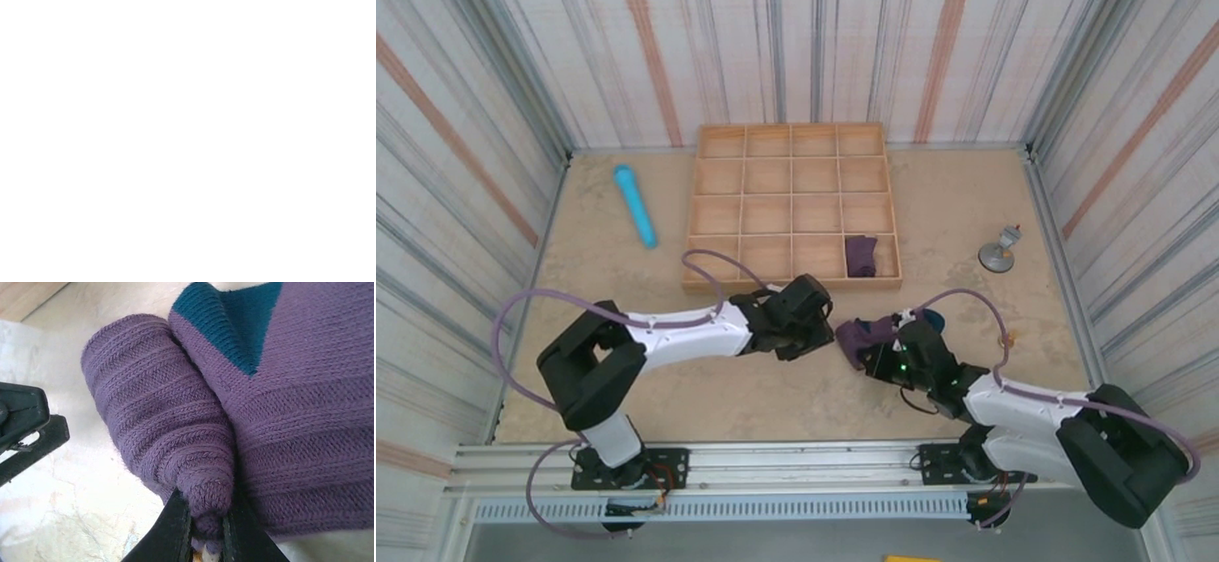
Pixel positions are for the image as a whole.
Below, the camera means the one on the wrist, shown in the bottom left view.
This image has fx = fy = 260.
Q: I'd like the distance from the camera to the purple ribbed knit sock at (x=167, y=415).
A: 8.7 centimetres
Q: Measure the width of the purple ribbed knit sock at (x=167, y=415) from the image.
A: 4.0 centimetres
